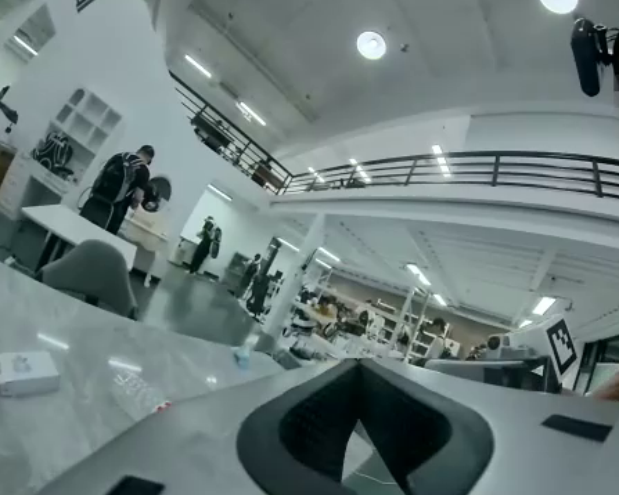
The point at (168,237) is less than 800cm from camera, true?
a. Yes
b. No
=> a
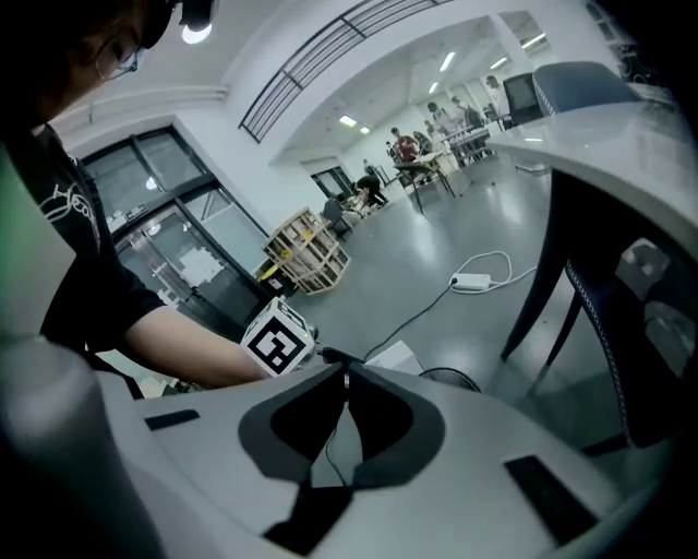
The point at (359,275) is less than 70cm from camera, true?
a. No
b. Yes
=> a
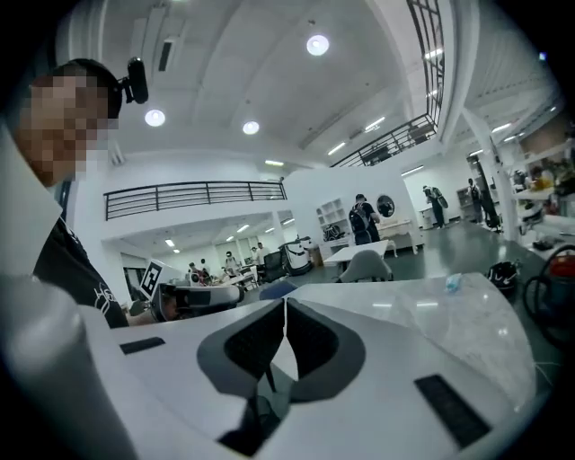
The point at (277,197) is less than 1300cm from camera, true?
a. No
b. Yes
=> b
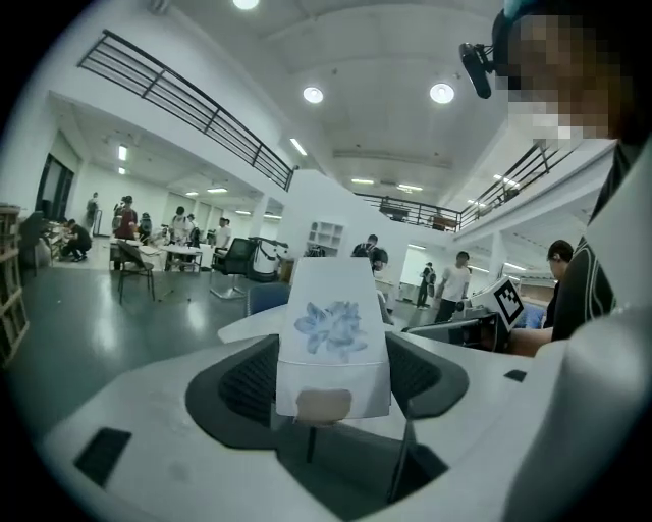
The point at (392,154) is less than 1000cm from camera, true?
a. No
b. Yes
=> b
